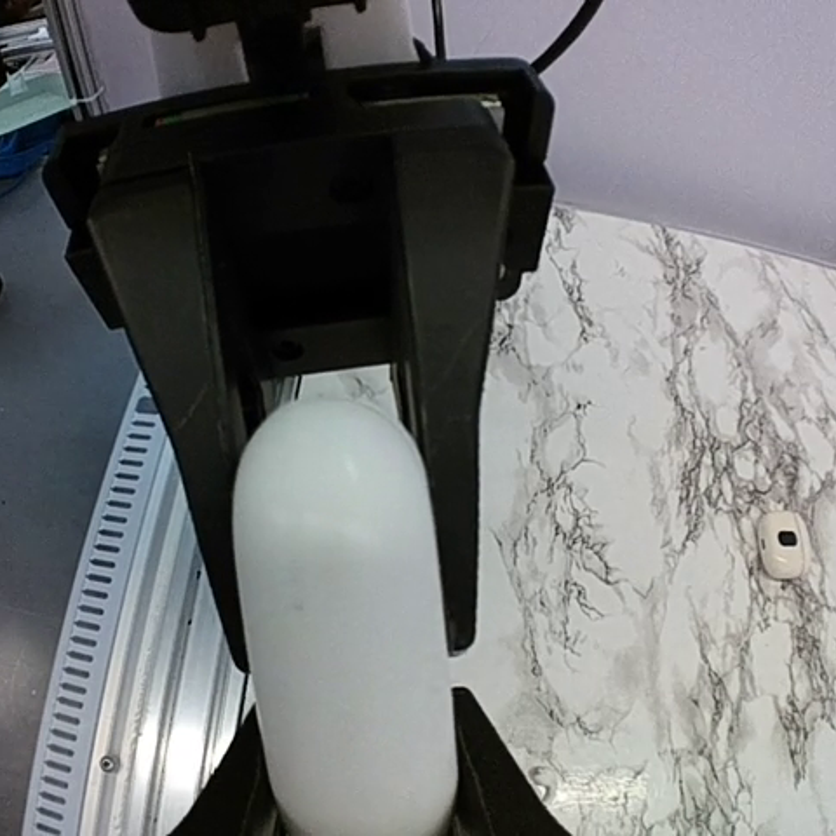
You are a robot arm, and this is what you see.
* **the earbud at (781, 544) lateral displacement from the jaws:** 0.314 m to the right.
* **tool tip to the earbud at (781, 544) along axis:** 0.223 m.
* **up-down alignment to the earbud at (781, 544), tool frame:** 0.160 m down.
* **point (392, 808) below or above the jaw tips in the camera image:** Below.
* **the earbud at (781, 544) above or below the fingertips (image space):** Above.
